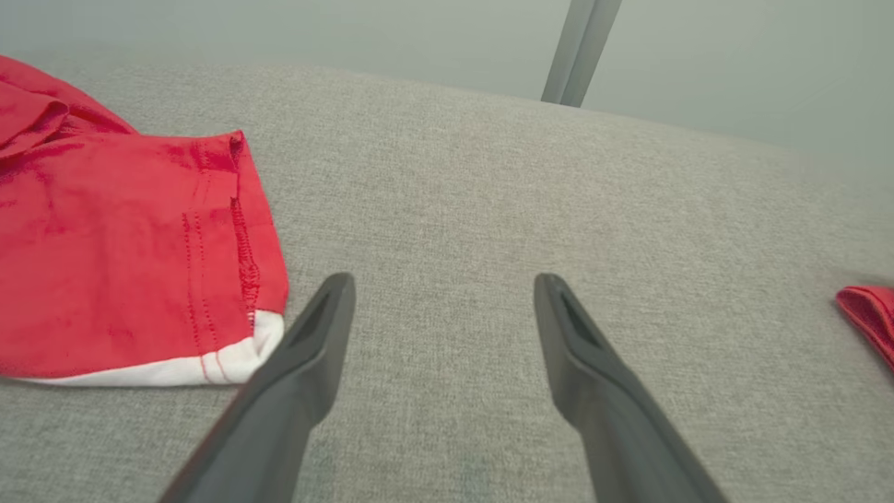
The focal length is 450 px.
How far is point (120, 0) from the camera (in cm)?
60.4
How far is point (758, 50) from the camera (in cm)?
62.6
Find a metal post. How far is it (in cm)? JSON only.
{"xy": [586, 29], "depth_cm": 62.1}
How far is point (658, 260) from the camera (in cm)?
22.2
